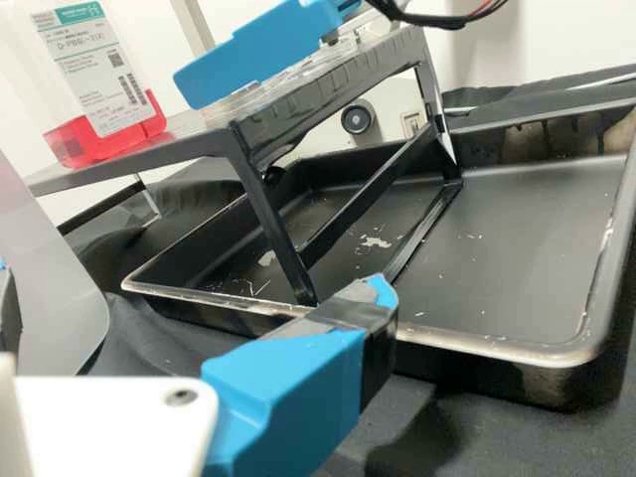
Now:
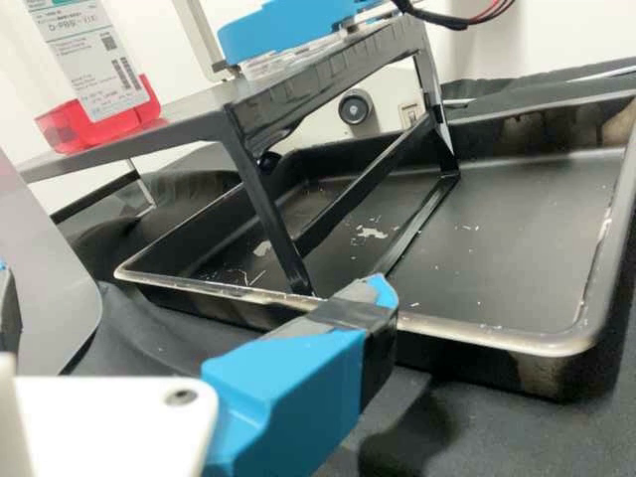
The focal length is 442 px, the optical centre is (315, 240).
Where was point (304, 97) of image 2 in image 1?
[307, 112]
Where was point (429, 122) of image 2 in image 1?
[431, 132]
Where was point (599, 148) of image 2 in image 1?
[601, 156]
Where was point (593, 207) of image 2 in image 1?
[595, 215]
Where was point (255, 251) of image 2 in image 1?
[260, 261]
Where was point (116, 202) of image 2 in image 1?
[122, 212]
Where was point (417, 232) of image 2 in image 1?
[421, 240]
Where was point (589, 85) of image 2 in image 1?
[590, 93]
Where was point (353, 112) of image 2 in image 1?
[355, 122]
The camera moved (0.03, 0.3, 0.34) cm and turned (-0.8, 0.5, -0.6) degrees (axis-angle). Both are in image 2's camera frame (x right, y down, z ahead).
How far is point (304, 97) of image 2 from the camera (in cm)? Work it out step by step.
Match in image 1: (307, 112)
Lens distortion: small
Corrected for the turn = (307, 112) rotated by (0.8, -0.5, 0.6) degrees = (304, 105)
Shift in y = 105 − 97 = 8 px, too small to triangulate
Estimated depth ≈ 24.1 cm
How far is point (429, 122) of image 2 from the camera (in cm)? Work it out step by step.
Match in image 1: (431, 132)
Lens distortion: small
Corrected for the turn = (431, 132) rotated by (0.8, -0.5, 0.6) degrees = (428, 127)
Shift in y = 127 − 122 = 5 px, too small to triangulate
Estimated depth ≈ 38.8 cm
